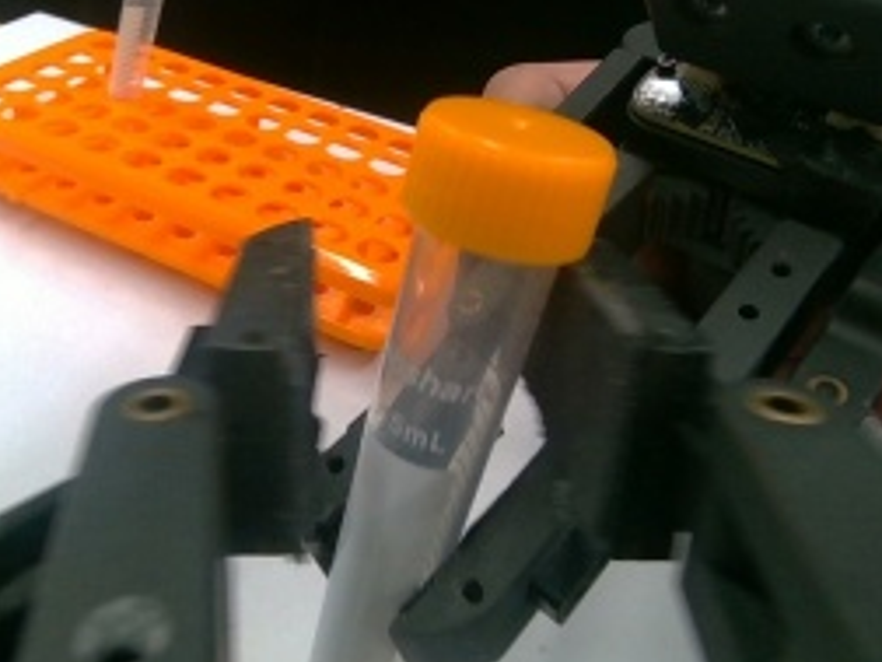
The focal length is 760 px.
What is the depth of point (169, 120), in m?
0.360
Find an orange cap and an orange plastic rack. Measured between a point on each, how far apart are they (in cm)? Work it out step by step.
Orange cap: pixel (509, 176), depth ~ 7.5 cm
Orange plastic rack: pixel (176, 169), depth ~ 32.6 cm
Gap in the image plane ~ 9.4 cm
Depth gap = 32.6 - 7.5 = 25.1 cm
Total distance = sqrt(gap in the image plane**2 + depth gap**2) = sqrt(9.4**2 + 25.1**2) = 26.8 cm
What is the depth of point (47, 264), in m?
0.338
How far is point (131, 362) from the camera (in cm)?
29.9
